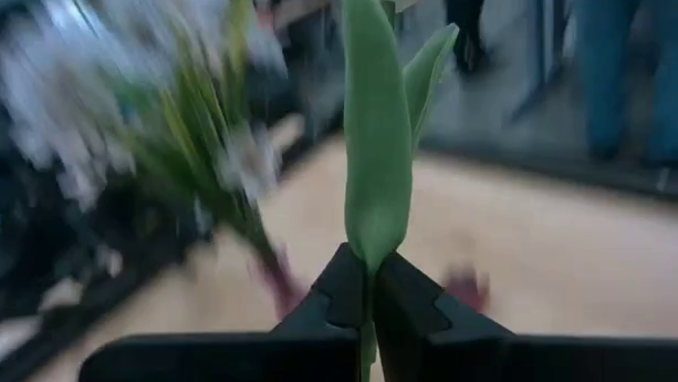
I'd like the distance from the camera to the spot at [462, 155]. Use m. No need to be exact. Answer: 0.53 m
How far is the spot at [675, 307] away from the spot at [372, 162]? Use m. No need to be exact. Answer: 0.35 m
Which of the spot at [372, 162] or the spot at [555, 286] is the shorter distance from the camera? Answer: The spot at [372, 162]
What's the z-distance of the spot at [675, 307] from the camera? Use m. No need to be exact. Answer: 0.29 m
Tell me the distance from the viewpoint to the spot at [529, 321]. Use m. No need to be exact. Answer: 0.32 m
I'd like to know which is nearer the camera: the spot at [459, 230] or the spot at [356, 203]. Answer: The spot at [356, 203]
